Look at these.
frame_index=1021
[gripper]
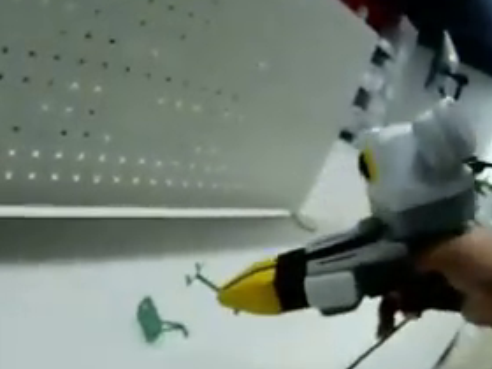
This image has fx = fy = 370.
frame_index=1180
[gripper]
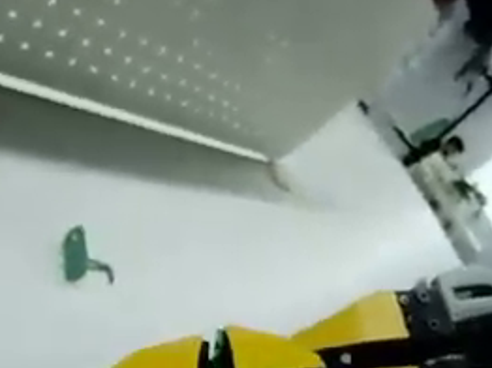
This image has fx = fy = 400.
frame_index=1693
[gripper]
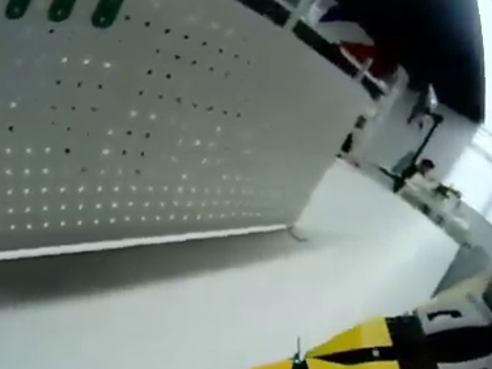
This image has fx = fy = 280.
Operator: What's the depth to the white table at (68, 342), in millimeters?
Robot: 230 mm or so.
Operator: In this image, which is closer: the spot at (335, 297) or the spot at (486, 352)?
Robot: The spot at (486, 352) is closer to the camera.
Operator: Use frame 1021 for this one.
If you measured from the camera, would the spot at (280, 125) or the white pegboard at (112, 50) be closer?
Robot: That would be the white pegboard at (112, 50).
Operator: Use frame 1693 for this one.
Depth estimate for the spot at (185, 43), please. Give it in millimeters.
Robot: The spot at (185, 43) sits about 299 mm away.
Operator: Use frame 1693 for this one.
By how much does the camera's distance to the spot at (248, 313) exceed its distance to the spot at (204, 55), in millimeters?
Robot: My estimate is 55 mm.
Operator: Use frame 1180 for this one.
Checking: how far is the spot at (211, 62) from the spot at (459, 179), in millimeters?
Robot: Close to 3769 mm.
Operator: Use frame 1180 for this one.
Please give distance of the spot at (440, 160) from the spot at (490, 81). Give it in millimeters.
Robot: 1999 mm or so.
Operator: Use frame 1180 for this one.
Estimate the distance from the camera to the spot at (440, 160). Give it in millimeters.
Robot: Depth: 3759 mm.
